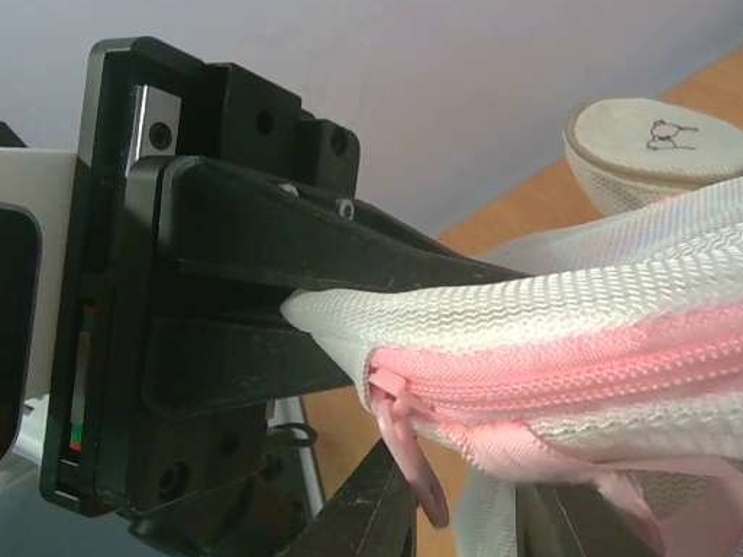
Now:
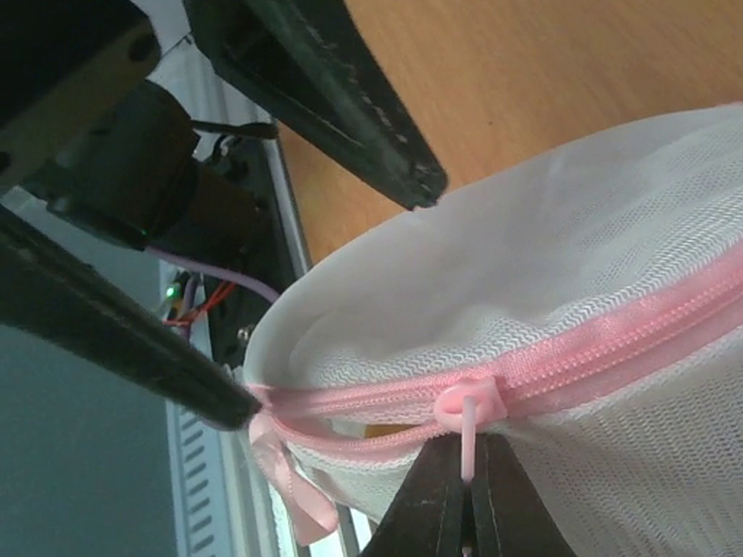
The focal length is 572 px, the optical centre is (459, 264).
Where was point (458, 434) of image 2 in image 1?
moved
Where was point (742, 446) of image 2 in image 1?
out of view
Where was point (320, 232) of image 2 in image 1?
hidden
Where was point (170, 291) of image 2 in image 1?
out of view
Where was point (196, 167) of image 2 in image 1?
[256, 479]
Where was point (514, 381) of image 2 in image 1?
moved
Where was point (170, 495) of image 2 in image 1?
out of view
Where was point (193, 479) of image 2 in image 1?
out of view
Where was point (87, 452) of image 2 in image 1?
out of view
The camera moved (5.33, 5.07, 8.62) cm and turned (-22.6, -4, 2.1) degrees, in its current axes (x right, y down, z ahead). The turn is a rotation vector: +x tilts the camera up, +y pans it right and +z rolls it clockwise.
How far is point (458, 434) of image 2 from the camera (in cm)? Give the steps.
Same point in image 1: it moved, so can't triangulate
Depth ≈ 8.3 cm
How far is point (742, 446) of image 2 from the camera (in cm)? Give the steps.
Same point in image 1: out of view, so can't triangulate
Depth ≈ 9.2 cm
